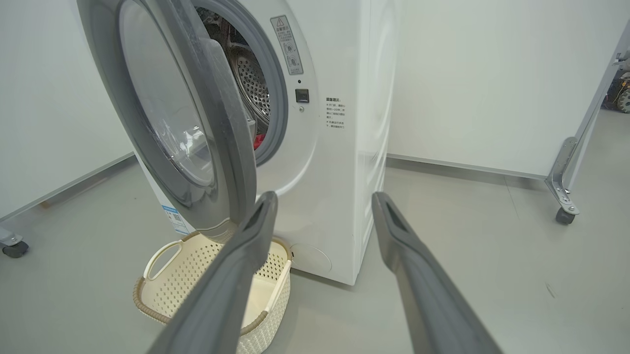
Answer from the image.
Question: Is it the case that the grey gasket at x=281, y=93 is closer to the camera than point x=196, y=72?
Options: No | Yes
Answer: No

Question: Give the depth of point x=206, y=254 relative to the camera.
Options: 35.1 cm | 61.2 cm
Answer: 61.2 cm

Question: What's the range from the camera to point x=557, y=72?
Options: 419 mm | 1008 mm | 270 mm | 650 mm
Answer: 650 mm

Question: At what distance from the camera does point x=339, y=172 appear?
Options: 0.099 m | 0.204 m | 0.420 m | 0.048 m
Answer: 0.420 m

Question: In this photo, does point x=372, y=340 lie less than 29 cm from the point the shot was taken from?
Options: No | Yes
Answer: No

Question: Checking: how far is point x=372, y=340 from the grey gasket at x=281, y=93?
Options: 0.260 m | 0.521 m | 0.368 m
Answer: 0.521 m

